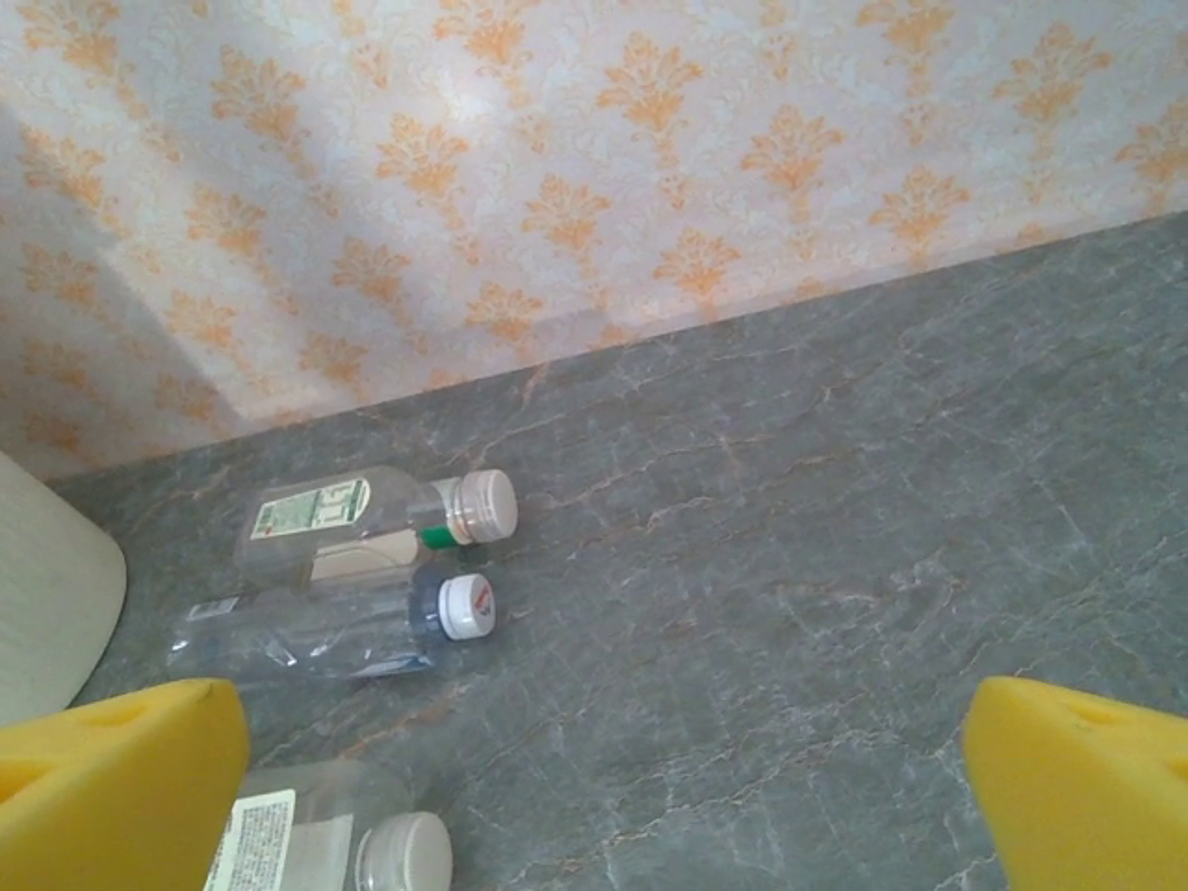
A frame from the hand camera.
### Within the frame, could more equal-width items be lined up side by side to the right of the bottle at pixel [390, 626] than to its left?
Yes

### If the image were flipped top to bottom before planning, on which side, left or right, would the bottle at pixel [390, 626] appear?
Left

